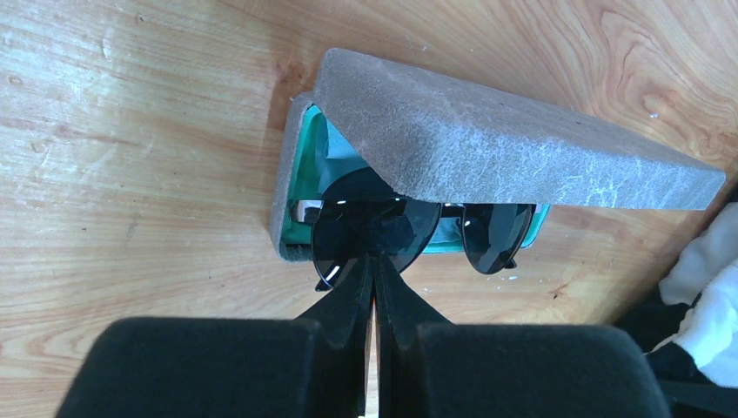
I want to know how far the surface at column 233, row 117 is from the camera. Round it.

Roughly 13cm.

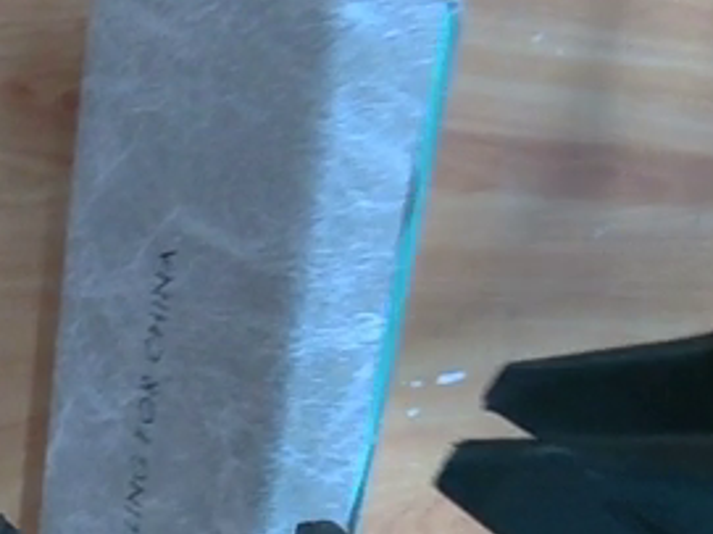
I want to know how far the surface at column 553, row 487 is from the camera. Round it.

Roughly 23cm.

